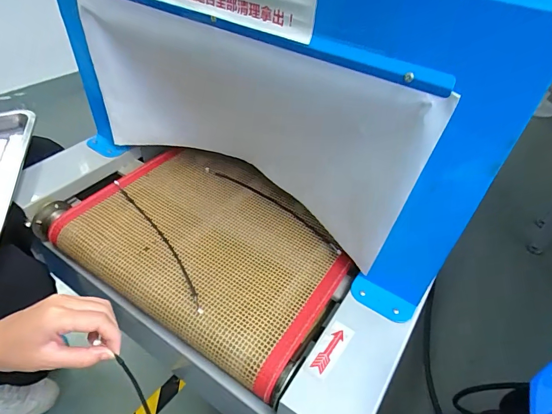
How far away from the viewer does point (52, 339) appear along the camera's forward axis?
318 millimetres

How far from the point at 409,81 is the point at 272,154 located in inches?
10.59

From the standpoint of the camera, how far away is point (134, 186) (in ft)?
1.97

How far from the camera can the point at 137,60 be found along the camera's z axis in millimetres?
505

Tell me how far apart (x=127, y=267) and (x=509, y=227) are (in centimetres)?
145.3

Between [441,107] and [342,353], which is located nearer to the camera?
[441,107]

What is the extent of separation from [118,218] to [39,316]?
247 millimetres

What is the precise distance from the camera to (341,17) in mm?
315

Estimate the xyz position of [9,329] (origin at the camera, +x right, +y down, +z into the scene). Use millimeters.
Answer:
(-225, 103, 309)

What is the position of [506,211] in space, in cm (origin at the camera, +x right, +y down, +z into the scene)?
(90.6, 1.6, 143.9)

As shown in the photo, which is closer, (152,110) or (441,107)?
(441,107)

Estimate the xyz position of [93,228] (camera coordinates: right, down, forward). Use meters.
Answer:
(-0.261, 0.031, 0.527)

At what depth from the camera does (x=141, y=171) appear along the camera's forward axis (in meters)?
0.62

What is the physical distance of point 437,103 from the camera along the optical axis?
0.30m

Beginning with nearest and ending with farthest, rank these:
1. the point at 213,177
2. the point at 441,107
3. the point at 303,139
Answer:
the point at 441,107 < the point at 303,139 < the point at 213,177

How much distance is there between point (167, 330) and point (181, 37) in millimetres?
364

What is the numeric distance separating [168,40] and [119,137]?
9.71 inches

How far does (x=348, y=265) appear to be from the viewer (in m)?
0.51

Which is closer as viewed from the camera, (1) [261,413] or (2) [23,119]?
(1) [261,413]

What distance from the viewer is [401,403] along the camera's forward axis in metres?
0.93

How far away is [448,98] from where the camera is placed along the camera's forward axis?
298 millimetres

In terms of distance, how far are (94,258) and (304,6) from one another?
40.9 centimetres

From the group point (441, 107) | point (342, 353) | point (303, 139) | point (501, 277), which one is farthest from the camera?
point (501, 277)
